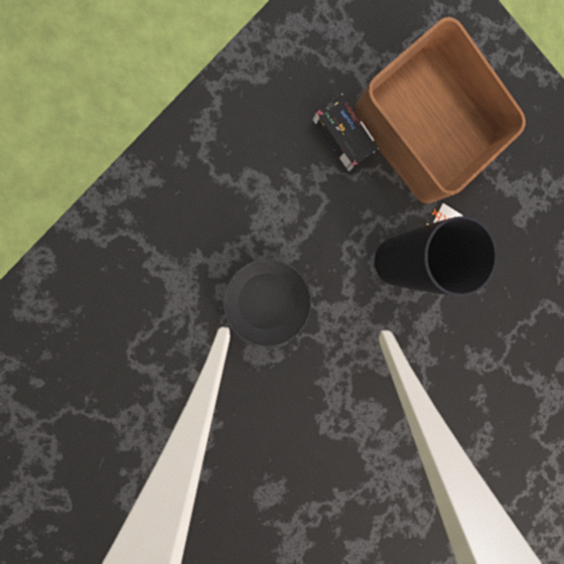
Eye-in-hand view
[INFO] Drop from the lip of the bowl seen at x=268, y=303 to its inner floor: 24 mm
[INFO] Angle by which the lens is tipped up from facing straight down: 8 degrees
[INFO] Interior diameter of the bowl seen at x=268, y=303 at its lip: 107 mm
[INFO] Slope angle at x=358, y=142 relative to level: 0 degrees
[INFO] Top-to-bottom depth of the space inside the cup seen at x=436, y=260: 116 mm
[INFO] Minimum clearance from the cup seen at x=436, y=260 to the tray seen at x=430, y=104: 55 mm
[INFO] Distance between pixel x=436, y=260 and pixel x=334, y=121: 224 mm
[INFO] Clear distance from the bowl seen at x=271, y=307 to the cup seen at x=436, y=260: 103 mm
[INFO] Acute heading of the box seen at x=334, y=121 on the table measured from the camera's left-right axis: 52 degrees
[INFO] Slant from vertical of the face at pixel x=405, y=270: 2 degrees
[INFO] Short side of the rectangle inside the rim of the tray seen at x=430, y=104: 149 mm
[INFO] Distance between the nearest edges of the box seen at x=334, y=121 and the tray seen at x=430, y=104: 6 mm
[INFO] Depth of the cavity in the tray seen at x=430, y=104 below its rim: 44 mm
